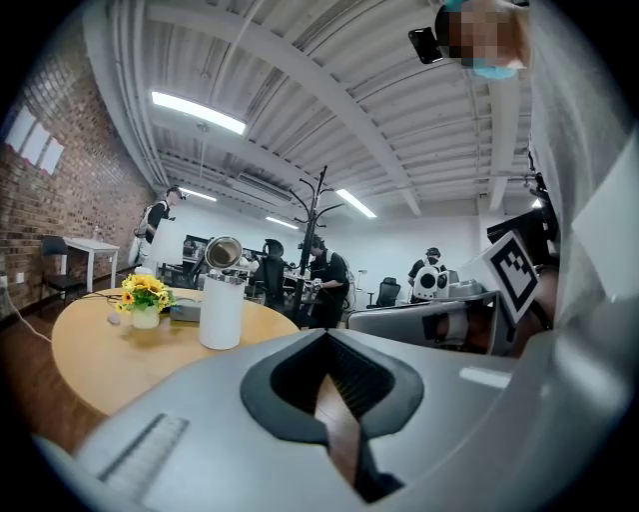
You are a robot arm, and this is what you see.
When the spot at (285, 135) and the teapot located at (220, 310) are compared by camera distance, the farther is the spot at (285, 135).
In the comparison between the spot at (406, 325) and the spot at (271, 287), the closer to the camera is the spot at (406, 325).
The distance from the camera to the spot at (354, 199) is eight feet.
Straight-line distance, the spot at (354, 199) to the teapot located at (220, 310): eight feet.
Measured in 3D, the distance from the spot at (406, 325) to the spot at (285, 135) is nine feet.
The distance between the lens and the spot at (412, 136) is five feet.
